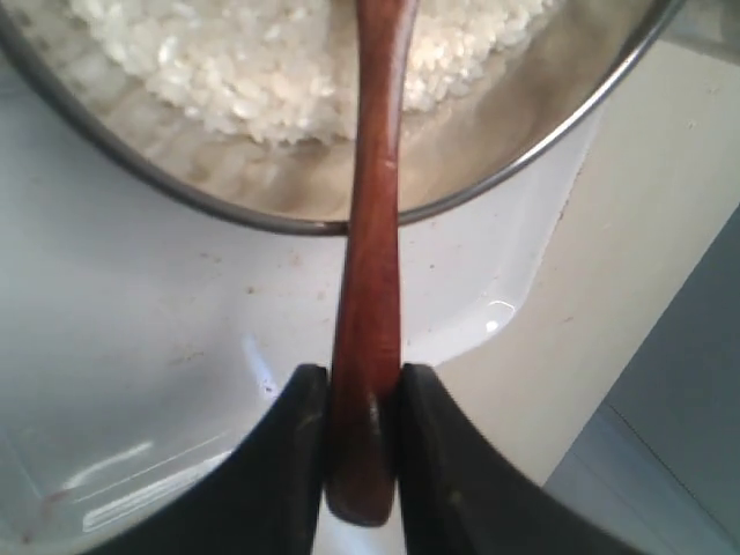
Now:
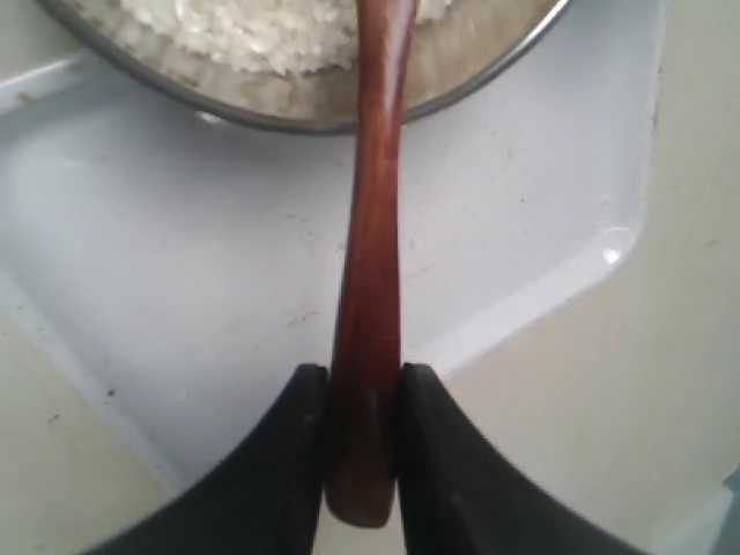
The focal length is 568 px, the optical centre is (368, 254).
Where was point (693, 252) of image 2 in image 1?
[553, 326]
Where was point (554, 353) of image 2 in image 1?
hidden
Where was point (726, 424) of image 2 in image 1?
[537, 469]
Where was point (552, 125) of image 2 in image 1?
[475, 203]
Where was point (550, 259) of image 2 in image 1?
[441, 321]
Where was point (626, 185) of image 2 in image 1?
[519, 264]
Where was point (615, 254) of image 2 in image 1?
[494, 325]
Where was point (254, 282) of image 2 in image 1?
[144, 318]
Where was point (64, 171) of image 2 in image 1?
out of view
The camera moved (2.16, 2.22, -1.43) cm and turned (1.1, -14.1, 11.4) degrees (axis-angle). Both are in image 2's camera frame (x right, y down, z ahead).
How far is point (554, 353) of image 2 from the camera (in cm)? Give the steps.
Match in image 1: hidden, so can't triangulate
Depth ≈ 34.0 cm
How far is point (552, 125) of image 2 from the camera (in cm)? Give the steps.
Match in image 1: (475, 203)
Lens distortion: small
Corrected for the turn = (475, 203) rotated by (-1.1, 14.1, -11.4) degrees = (616, 174)
Disparity in x = 616 − 552 = 64 px
Pixels from centre = 616 − 368 = 248 px
Depth = (focal length × move right − pixels from centre × move ahead) / disparity = (568 × 2.16 − 248 × (-1.43)) / 64 = (1226.88 − (-354.64)) / 64 = 1581.52 / 64 = 24.7 cm
